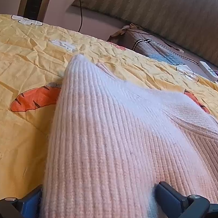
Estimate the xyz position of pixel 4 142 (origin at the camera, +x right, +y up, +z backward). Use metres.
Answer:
(-0.102, -0.030, -0.176)

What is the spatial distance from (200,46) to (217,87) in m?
0.870

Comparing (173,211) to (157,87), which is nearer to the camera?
(173,211)

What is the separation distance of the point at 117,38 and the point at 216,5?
0.839 metres

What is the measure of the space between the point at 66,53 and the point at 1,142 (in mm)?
260

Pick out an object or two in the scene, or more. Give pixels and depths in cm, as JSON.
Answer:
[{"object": "pink knitted sweater", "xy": [121, 135], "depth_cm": 14.2}, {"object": "padded headboard", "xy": [199, 14], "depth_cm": 127.4}]

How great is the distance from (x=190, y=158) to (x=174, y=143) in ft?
0.070

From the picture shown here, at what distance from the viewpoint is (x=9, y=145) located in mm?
176

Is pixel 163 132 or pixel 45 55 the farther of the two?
pixel 45 55

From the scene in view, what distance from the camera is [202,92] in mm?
619

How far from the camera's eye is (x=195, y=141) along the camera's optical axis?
0.656 feet

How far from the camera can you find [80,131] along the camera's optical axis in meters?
0.132

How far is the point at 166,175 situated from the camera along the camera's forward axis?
0.460 ft

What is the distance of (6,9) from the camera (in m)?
1.107

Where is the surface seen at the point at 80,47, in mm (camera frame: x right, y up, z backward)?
(-68, 150, -473)

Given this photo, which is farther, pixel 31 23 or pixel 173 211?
pixel 31 23

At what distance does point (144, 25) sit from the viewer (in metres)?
1.306

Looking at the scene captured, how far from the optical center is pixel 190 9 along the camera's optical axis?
1.250 m
